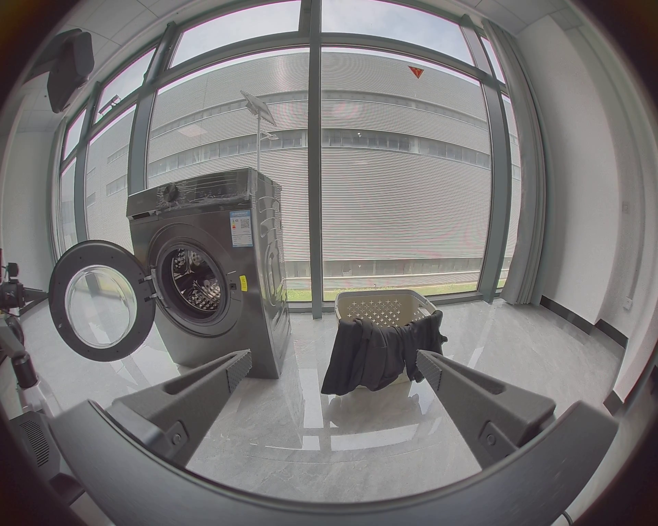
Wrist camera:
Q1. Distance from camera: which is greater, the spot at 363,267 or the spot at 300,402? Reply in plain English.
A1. That's the spot at 363,267.

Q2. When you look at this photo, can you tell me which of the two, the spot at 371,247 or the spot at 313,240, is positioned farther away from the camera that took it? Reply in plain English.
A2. The spot at 371,247 is farther.

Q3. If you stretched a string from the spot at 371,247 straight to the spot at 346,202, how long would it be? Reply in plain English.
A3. ~35.0 cm

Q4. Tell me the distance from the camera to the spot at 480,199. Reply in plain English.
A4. About 112.7 cm from the camera.

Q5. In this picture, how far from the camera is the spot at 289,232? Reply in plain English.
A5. 114.2 cm or so.

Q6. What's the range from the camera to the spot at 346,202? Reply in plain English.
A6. Roughly 111.6 cm.

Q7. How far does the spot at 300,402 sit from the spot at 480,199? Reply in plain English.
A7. That's roughly 179.8 cm.

